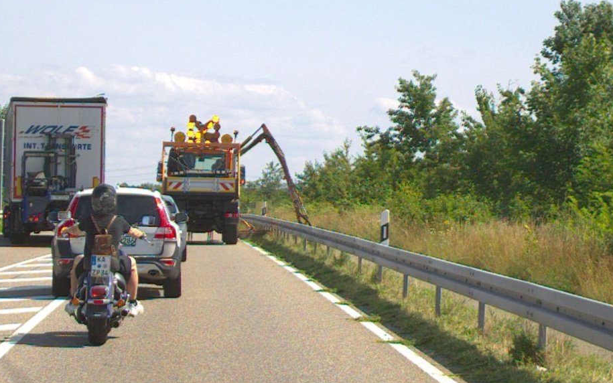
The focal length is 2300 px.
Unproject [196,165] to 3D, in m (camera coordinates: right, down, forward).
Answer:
(-3.30, -0.78, 69.03)

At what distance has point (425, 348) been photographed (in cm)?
2226

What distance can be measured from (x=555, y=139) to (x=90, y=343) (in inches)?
1786

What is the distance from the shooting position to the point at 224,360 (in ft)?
67.3

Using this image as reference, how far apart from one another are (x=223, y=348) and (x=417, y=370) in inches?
107

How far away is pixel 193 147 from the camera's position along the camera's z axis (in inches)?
2721

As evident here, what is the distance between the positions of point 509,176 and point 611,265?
150 feet

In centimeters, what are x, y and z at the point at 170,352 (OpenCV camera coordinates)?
(-126, 149, 2132)

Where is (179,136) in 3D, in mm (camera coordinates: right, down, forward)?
(-3428, -1488, 62207)

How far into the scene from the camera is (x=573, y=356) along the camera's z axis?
1910 cm

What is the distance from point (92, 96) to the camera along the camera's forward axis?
62023 millimetres

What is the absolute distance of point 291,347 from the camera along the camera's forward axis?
73.3ft

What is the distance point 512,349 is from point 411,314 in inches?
269

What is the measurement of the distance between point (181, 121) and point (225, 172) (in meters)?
4.21

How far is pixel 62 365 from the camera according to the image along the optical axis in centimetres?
1973

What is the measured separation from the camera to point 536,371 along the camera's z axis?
18363mm

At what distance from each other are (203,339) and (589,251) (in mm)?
15341

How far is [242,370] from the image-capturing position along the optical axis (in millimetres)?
19221
